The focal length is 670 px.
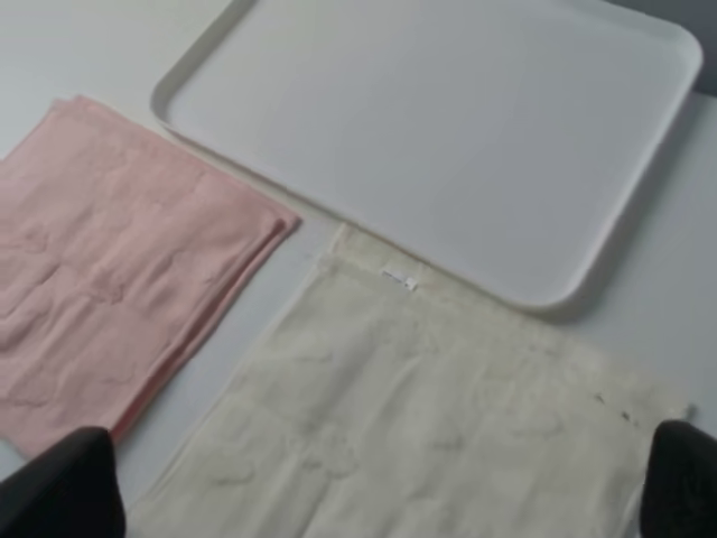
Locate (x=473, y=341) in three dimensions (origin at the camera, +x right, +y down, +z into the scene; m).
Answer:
(0.077, 0.044, 0.445)

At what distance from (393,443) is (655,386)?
0.532 ft

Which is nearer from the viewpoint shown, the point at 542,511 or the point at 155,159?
the point at 542,511

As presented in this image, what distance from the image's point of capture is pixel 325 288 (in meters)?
0.483

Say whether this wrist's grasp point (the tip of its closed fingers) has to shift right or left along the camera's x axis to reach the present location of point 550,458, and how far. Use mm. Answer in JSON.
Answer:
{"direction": "right", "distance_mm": 110}

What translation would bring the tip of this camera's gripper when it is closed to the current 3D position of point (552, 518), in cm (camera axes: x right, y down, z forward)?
(10.7, 10.8, 26.7)

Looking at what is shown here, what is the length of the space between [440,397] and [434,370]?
0.019 meters

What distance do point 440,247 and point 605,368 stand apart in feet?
0.453

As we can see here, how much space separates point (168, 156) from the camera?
569 mm

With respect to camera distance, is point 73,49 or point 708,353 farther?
point 73,49

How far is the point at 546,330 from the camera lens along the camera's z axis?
0.440 m

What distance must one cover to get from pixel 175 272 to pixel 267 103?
17.3cm

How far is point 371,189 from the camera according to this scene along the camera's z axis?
0.522 m

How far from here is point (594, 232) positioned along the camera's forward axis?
1.542 ft

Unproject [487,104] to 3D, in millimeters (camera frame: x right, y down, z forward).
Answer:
(105, -135, 541)

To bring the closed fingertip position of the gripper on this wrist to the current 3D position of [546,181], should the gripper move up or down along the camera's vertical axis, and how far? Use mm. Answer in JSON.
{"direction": "up", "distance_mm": 99}

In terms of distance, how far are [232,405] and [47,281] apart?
19.2 cm

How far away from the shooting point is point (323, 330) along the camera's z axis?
0.467 m

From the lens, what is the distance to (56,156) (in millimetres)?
592

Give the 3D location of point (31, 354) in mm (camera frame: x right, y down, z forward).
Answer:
(-239, 59, 501)

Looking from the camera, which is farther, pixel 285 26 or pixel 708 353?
pixel 285 26

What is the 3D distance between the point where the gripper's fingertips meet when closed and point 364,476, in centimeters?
31.1

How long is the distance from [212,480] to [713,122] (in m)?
0.428

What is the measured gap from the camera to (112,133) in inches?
23.32

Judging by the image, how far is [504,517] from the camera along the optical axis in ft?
1.285
